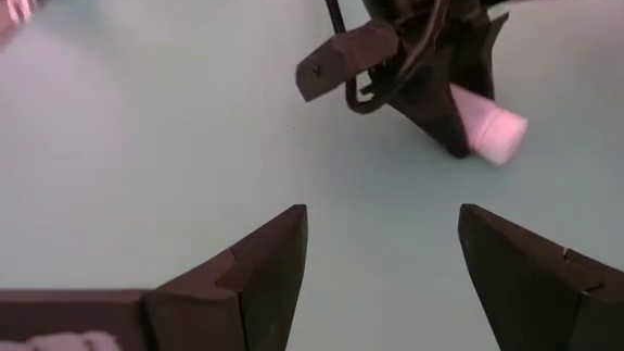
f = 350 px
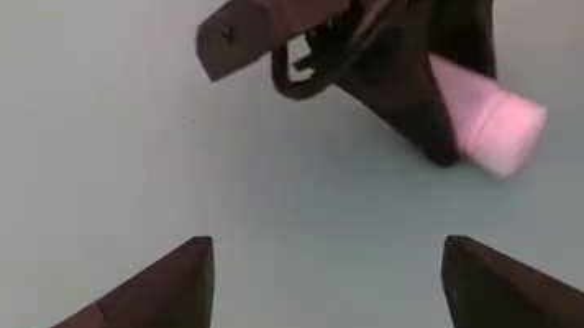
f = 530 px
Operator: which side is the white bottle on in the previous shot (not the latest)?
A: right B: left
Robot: A
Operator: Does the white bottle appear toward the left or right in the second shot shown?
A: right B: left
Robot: A
